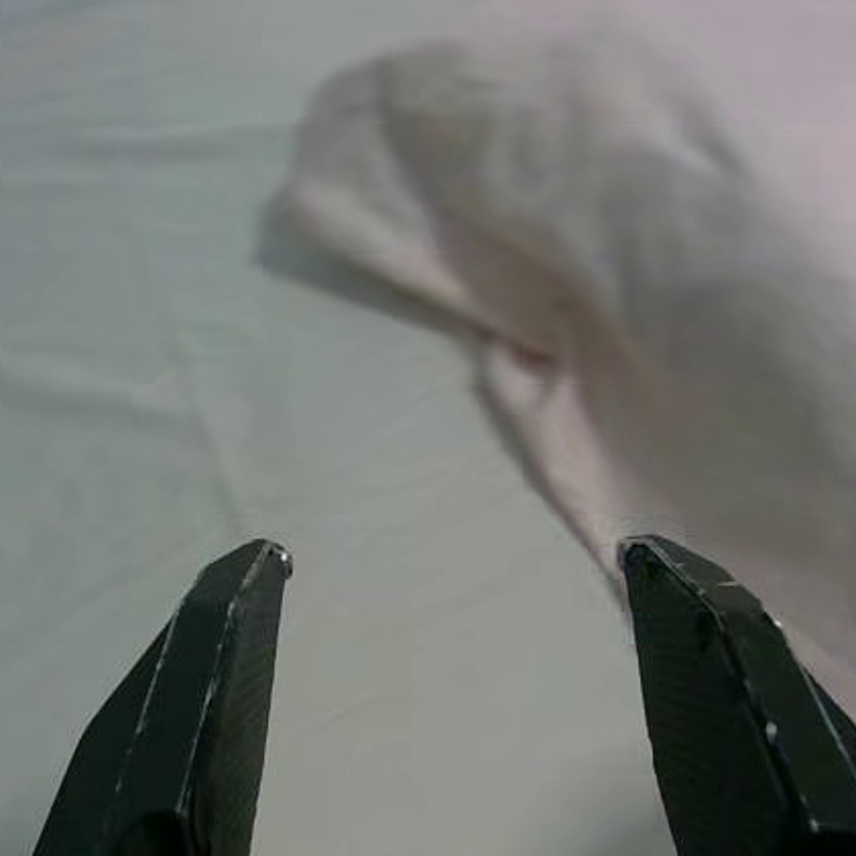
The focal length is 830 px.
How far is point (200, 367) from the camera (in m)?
0.503
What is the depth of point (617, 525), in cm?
39.7
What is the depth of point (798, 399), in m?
0.318
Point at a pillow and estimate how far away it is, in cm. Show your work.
Location: (714, 371)
Opposite edges: (534, 473), (809, 174)
Size in pixels = √((809 − 534)² + (473 − 174)²) = 406 px
Physical size ≈ 17.8 cm
Depth = focal length × physical size ÷ size in pixels = 830 × 17.8 ÷ 406 = 36.4 cm
